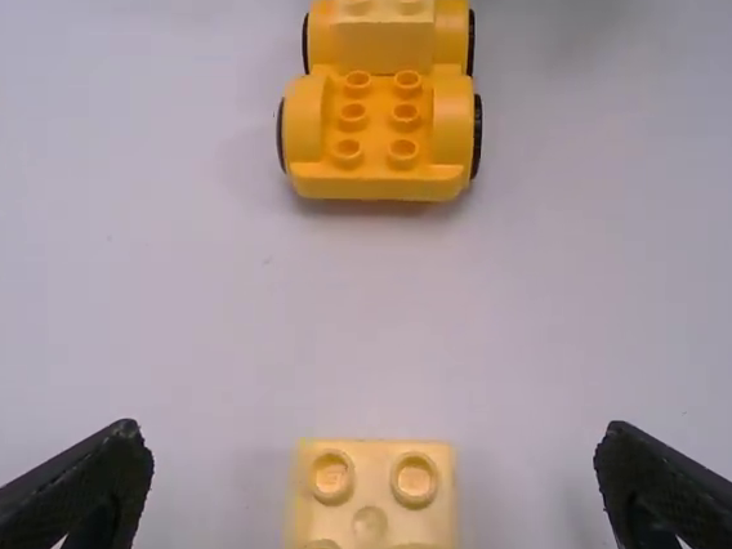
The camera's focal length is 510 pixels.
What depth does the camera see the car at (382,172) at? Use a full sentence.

Measured from the camera, the car at (382,172) is 0.145 m away.

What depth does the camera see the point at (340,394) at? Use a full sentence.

Measured from the camera, the point at (340,394) is 0.130 m away.

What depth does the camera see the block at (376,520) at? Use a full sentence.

Measured from the camera, the block at (376,520) is 0.096 m away.

